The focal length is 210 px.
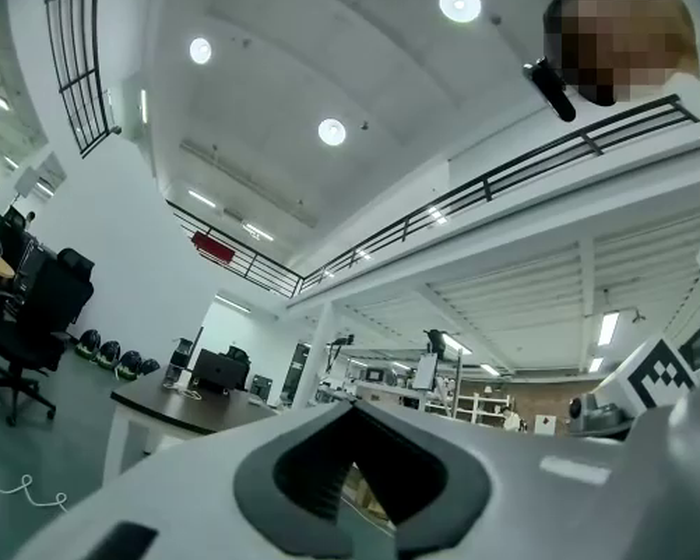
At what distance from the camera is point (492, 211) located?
65.99 inches

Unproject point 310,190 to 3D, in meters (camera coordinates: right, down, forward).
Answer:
(-1.161, -2.709, 6.132)

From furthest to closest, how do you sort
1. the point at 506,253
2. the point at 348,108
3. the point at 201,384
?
the point at 348,108 → the point at 506,253 → the point at 201,384

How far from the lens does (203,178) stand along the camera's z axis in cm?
629.1

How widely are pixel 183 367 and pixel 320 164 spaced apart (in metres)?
5.650

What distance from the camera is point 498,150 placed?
256.3cm

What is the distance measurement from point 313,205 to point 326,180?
1121mm

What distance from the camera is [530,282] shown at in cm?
211.4

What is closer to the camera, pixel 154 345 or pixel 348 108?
pixel 154 345

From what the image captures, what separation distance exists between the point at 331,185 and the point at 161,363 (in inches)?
224.64

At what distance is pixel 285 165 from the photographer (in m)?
5.535

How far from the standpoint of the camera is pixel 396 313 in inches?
154.50

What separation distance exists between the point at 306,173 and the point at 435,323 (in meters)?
5.103

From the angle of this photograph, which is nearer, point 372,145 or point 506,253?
point 506,253

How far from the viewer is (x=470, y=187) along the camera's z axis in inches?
97.57

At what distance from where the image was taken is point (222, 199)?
7058 millimetres

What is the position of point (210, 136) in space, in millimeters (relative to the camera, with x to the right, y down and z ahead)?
(-3999, -4296, 4926)

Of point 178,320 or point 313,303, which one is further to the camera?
point 313,303

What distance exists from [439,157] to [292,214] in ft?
16.766

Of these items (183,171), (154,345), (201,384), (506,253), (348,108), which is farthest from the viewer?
(183,171)

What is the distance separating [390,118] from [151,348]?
6.064 m

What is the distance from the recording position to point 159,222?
282.9 centimetres

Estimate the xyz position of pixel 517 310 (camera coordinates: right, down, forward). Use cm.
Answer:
(247.7, 40.4, 263.4)
